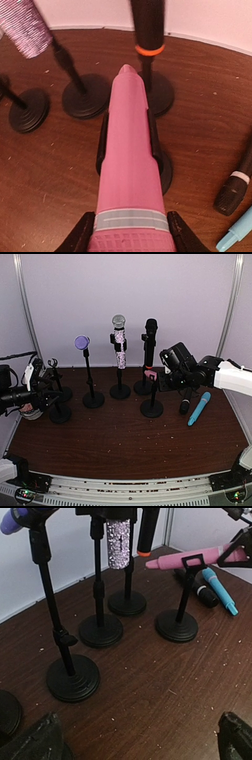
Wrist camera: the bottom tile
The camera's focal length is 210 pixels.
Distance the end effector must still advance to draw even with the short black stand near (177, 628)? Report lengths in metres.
0.394 metres
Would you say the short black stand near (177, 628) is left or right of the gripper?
right
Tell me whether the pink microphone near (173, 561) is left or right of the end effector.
right
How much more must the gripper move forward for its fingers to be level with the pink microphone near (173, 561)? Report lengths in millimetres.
357 millimetres
